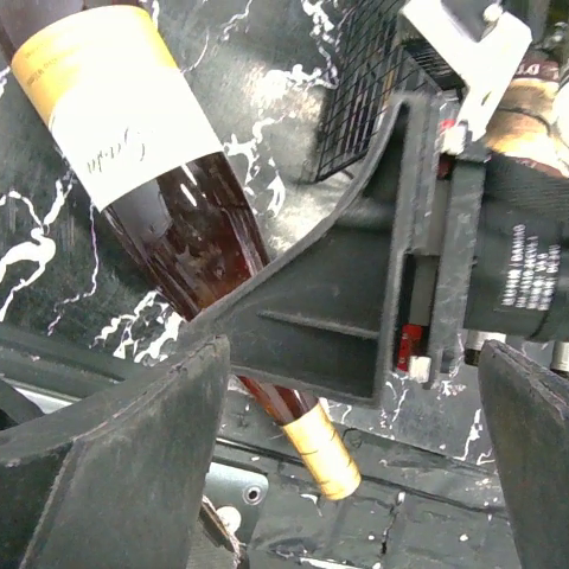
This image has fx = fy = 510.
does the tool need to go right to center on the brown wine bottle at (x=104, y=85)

no

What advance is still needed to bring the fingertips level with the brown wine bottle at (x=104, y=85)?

5.3 in

